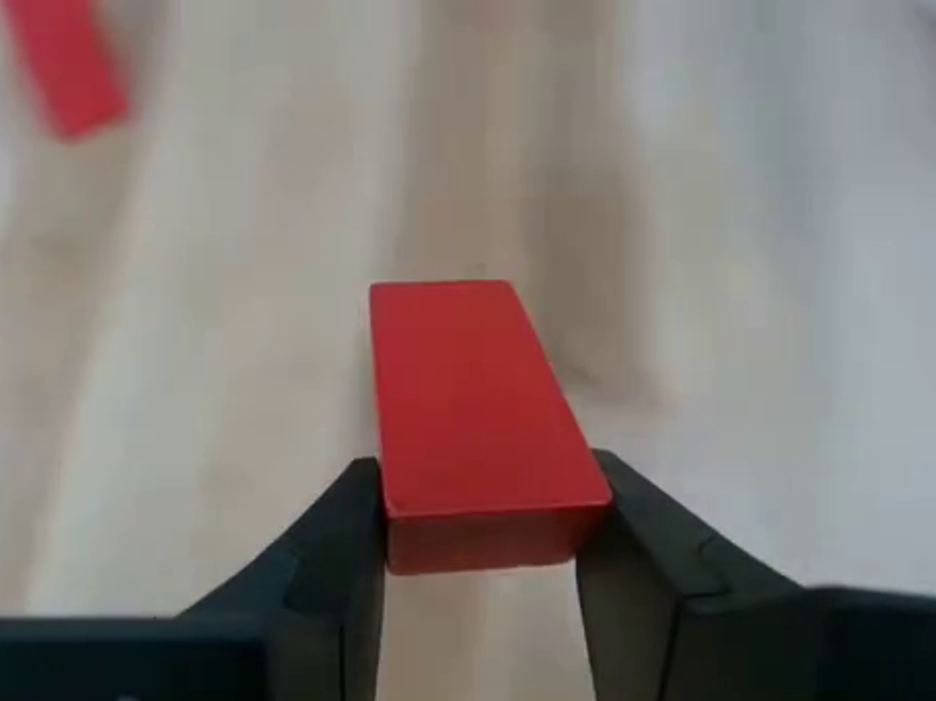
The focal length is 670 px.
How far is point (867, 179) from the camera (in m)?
0.201
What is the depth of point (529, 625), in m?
0.169
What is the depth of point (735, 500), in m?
0.173
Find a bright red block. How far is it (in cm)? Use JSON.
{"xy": [60, 62], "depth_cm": 23.8}
